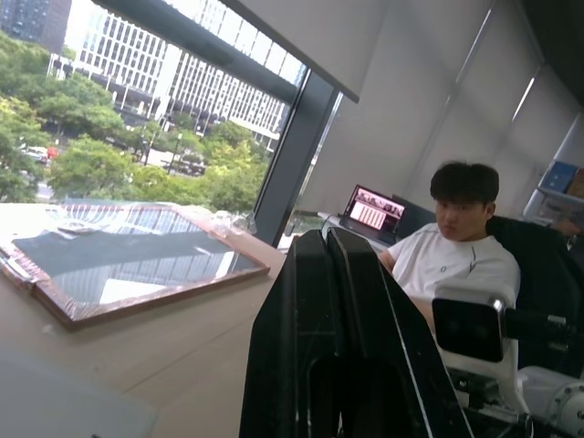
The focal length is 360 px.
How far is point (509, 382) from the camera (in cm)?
21.5
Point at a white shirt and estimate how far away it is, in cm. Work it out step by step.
Location: (429, 259)
Endpoints: (395, 260), (515, 260)
Span in pixels = 515 − 395 = 120 px
True span ≈ 32.4 cm
Distance from the camera = focal length × true span ÷ span in pixels = 360 × 32.4 ÷ 120 = 97.2 cm
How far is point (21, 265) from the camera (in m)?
0.40
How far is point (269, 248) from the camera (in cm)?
82.5
